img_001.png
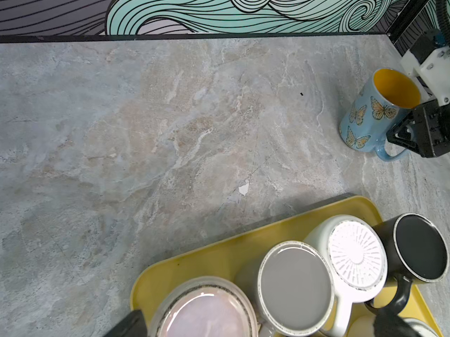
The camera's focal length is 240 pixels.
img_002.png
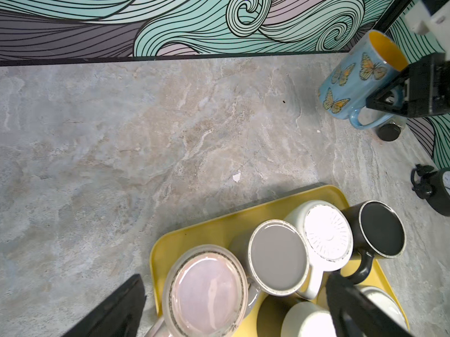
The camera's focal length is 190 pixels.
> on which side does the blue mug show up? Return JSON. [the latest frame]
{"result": "right"}
